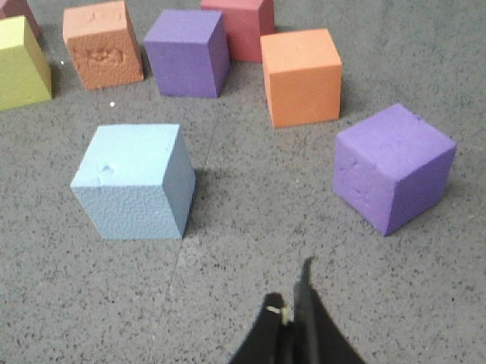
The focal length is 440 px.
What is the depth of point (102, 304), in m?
0.293
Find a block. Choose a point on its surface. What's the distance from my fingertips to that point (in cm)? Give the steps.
Where the fingertips would meet: pixel (295, 326), depth ≈ 11.7 cm
Block: pixel (134, 179), depth ≈ 28.5 cm
Ahead = object depth - fingertip depth = 28.5 - 11.7 = 16.8 cm
Right of the fingertips ≈ -9.9 cm
Down from the fingertips ≈ -4.8 cm
Straight-line distance = sqrt(ahead^2 + right^2 + down^2) = sqrt(16.8^2 + (-9.9)^2 + (-4.8)^2) = 20.1 cm
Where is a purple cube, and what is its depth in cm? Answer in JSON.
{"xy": [393, 159], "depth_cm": 28.5}
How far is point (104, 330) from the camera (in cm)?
28.1
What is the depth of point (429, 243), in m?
0.313
